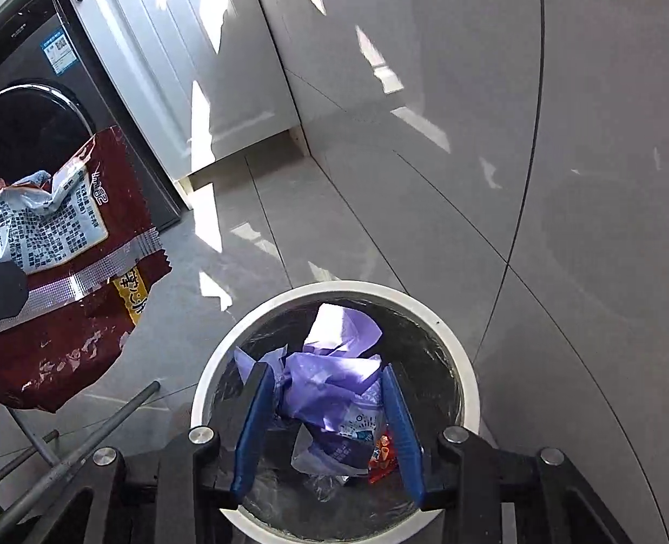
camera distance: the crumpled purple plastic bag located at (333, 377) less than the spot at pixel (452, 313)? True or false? true
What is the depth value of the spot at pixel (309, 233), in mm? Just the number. 777
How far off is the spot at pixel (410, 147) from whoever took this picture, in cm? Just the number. 34
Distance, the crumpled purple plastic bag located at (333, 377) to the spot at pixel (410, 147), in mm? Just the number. 293
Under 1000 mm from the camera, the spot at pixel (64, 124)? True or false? true
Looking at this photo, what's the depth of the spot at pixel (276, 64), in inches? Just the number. 29
